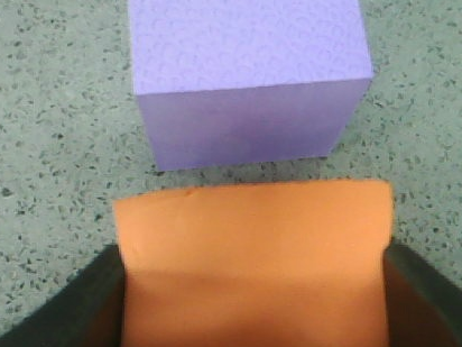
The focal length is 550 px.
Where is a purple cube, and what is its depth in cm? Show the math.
Pixel: (251, 56)
Opposite edges: (132, 41), (362, 26)
Apparent span = sqrt((362 - 132)^2 + (41 - 26)^2) = 230 px
True span: about 5.9 cm
Depth = focal length * true span / apparent span = 550 * 5.9 / 230 = 14.1 cm
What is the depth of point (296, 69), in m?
0.138
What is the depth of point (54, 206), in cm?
18.1
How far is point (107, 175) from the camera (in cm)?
18.6
